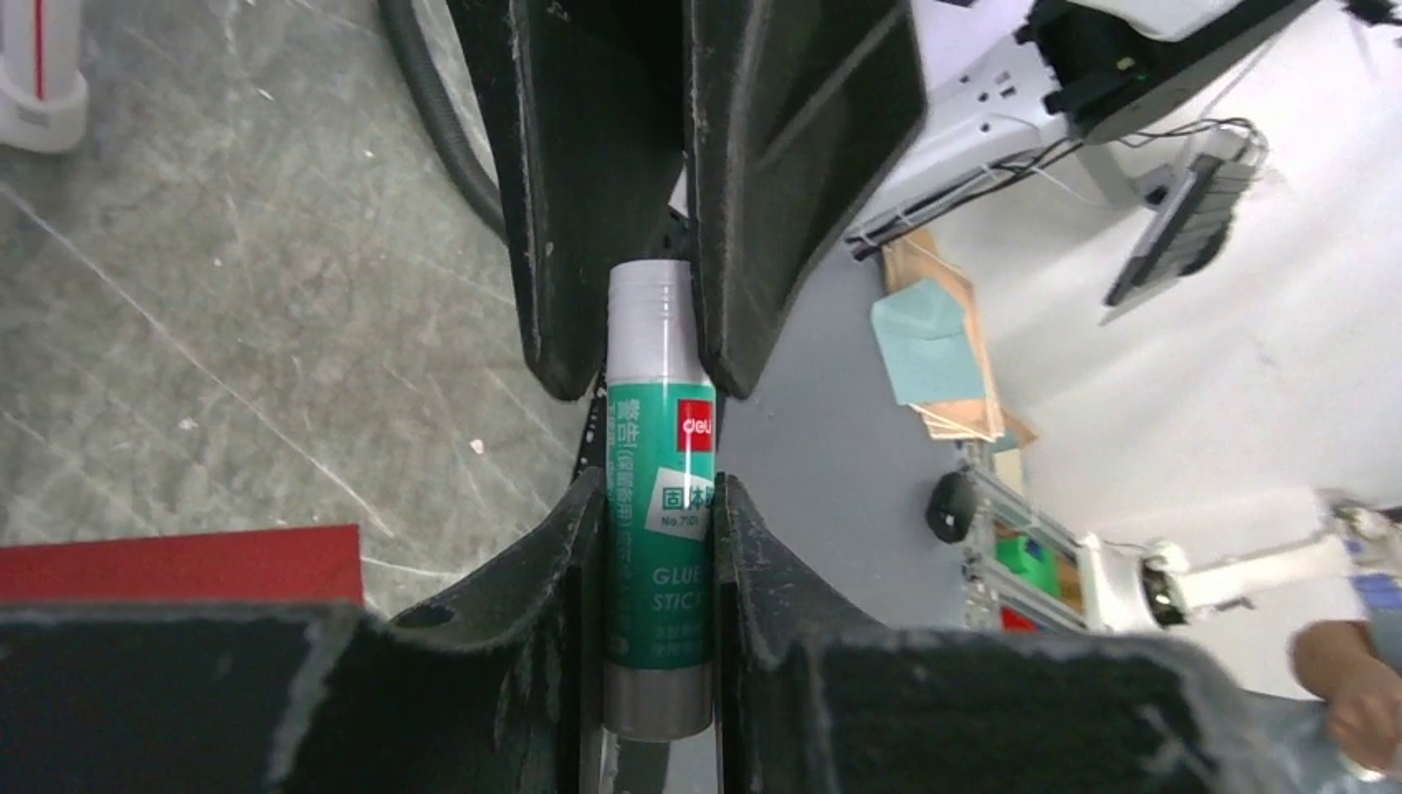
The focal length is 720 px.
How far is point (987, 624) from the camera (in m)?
0.815
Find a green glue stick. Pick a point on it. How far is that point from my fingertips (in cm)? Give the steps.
Where the fingertips would meet: at (669, 485), depth ≈ 14.9 cm
Green glue stick: at (658, 425), depth ≈ 12.0 cm
Forward = object depth - fingertip depth = 12.0 - 14.9 = -2.9 cm
Right of the fingertips ≈ -0.1 cm
Down from the fingertips ≈ -1.3 cm
Distance = √(forward² + right² + down²) = √((-2.9)² + (-0.1)² + (-1.3)²) = 3.2 cm
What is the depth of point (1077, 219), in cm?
109.4
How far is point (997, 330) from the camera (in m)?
1.340
